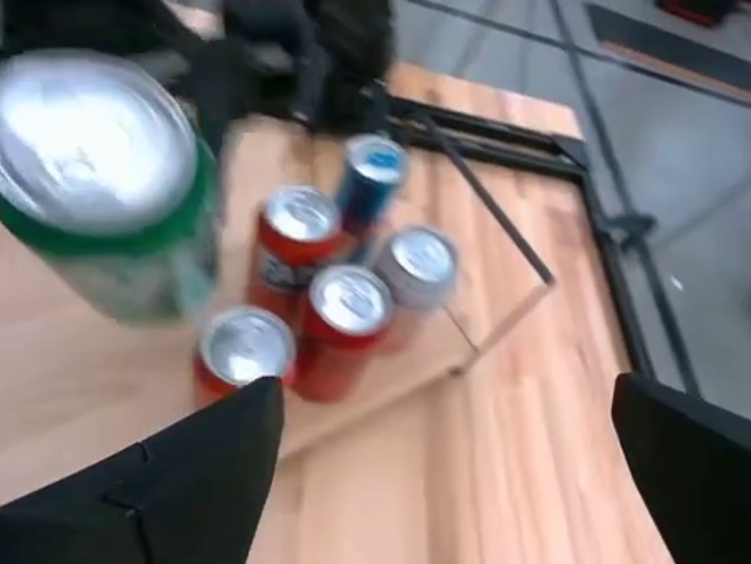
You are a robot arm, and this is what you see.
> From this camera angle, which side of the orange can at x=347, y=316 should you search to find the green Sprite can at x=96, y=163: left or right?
left
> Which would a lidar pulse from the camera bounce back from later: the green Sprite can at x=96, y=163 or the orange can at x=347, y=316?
the orange can
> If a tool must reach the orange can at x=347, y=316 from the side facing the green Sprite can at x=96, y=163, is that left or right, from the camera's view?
left
